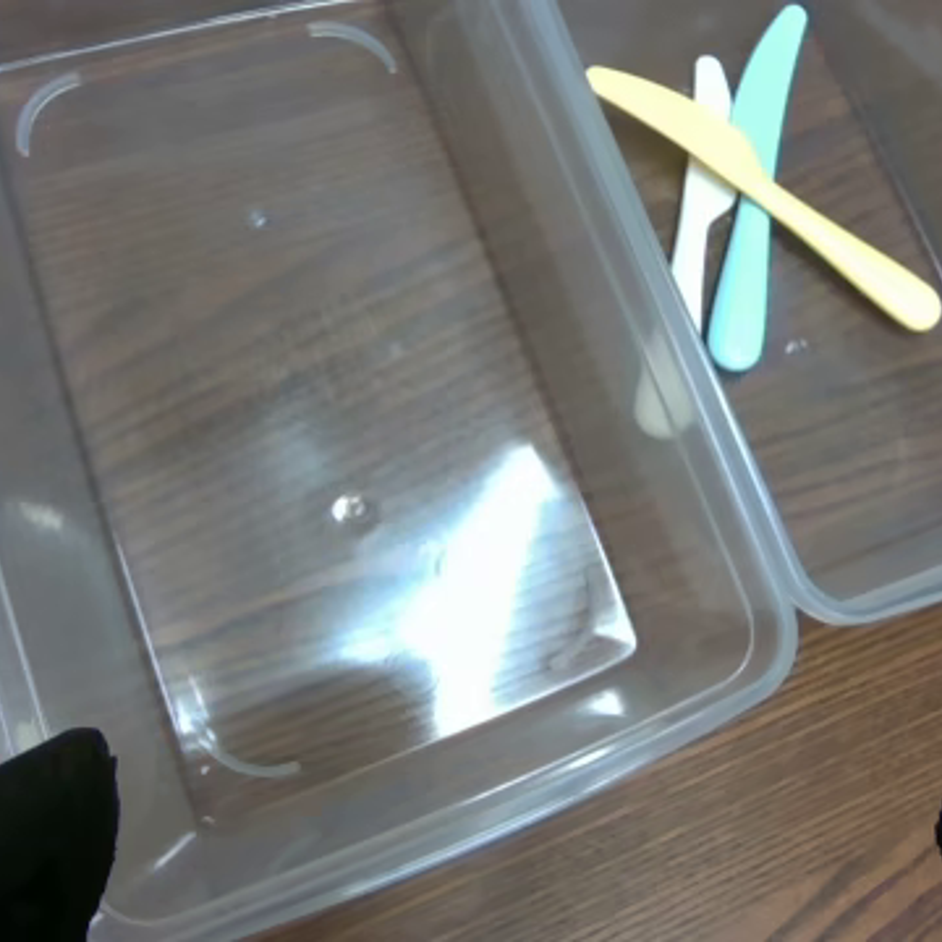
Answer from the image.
Relative to the gripper, how far over to the left or right is the light blue knife located at 767,82? Give it in cm. -> right by 9.9cm
Relative to the gripper, how far over to the left or right is the yellow knife located at 645,100? Give it in cm. -> right by 4.3cm
how far forward must the claw go to be level with the yellow knife located at 645,100
Give it in cm. -> 30.1cm
